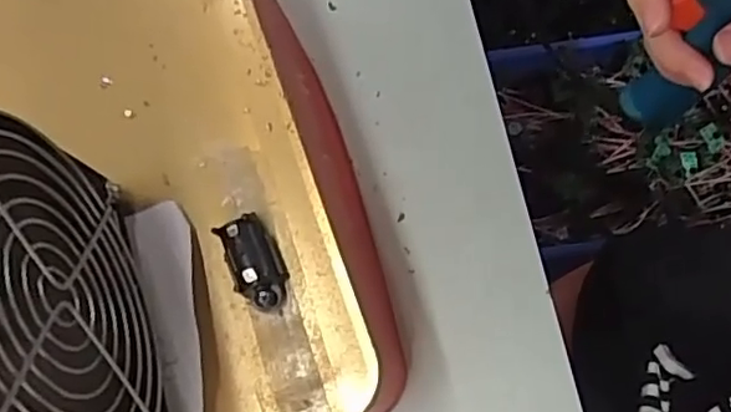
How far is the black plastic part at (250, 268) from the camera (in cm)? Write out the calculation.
Endpoints: (238, 217), (275, 312)
True size ≈ 3.7 cm
Size in pixels = √((275 − 238)² + (312 − 217)²) = 102 px
Focal length ≈ 720 px
Distance from the camera = focal length × true size / size in pixels = 720 × 3.7 / 102 = 26.1 cm
